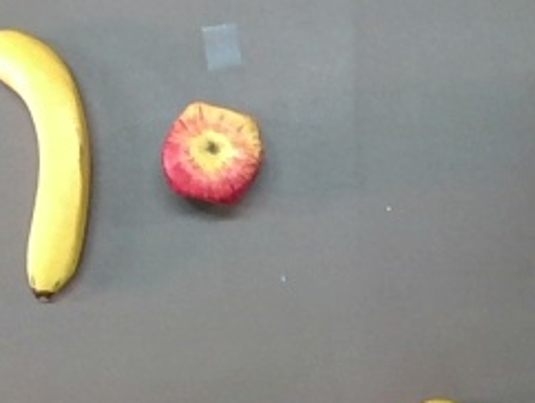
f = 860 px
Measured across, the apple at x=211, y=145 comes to 6.2 cm.
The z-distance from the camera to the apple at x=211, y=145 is 54.5 cm.
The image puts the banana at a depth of 57.6 cm.
